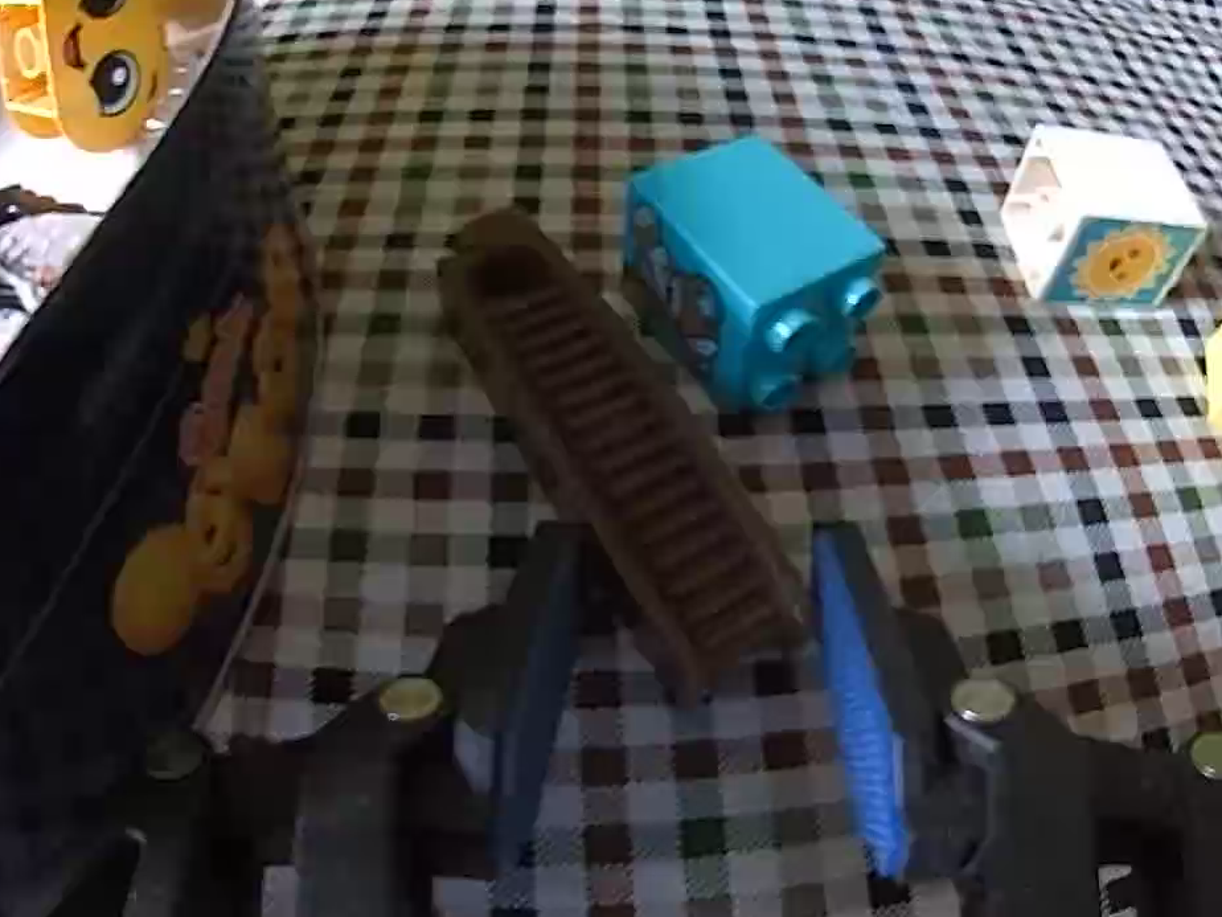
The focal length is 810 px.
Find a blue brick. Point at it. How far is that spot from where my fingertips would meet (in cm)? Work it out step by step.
Where the fingertips would meet: pixel (693, 555), depth ~ 13.1 cm
Blue brick: pixel (753, 269), depth ~ 13.4 cm
Forward = object depth - fingertip depth = 13.4 - 13.1 = 0.3 cm
Right of the fingertips ~ 1.0 cm
Down from the fingertips ~ -4.7 cm
Total distance = sqrt(forward**2 + right**2 + down**2) = sqrt(0.3**2 + 1.0**2 + (-4.7)**2) = 4.8 cm
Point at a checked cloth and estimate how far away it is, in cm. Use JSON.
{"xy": [984, 37], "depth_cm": 26.8}
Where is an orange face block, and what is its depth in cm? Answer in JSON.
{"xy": [78, 44], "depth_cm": 14.3}
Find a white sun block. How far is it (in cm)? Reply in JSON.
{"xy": [1103, 216], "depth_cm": 15.9}
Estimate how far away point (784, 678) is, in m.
0.120
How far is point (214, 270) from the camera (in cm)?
9.8
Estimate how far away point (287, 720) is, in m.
0.103
